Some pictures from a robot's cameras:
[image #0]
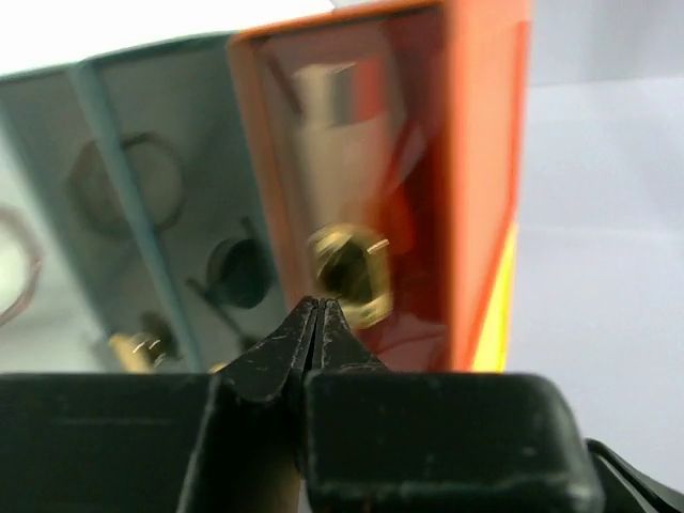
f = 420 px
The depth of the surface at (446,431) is 0.031 m.
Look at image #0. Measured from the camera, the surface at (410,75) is 0.119 m away.
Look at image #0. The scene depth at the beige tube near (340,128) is 0.132 m.
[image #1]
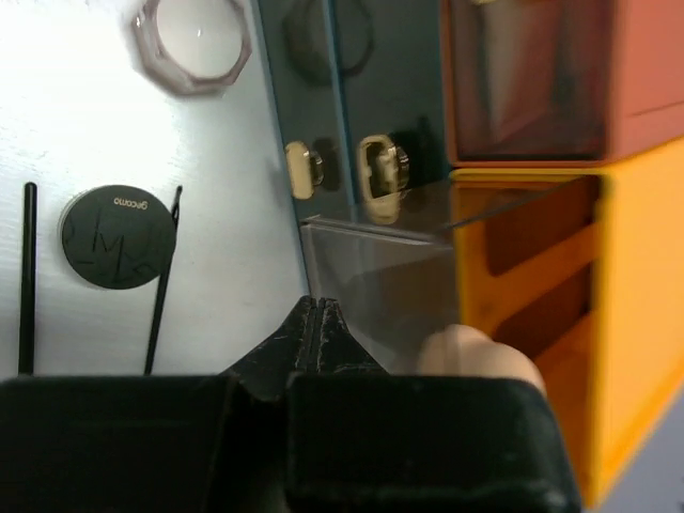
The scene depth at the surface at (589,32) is 0.142 m.
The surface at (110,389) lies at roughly 0.033 m from the camera.
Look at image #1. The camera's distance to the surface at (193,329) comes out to 0.307 m.
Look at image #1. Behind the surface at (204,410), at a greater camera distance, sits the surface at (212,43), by 0.223 m.
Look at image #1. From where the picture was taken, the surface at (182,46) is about 0.247 m away.
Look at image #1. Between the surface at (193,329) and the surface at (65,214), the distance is 0.119 m.
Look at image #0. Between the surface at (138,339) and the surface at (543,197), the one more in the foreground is the surface at (138,339).
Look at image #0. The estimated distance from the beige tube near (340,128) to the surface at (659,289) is 0.731 m.
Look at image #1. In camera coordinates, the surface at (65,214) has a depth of 0.227 m.
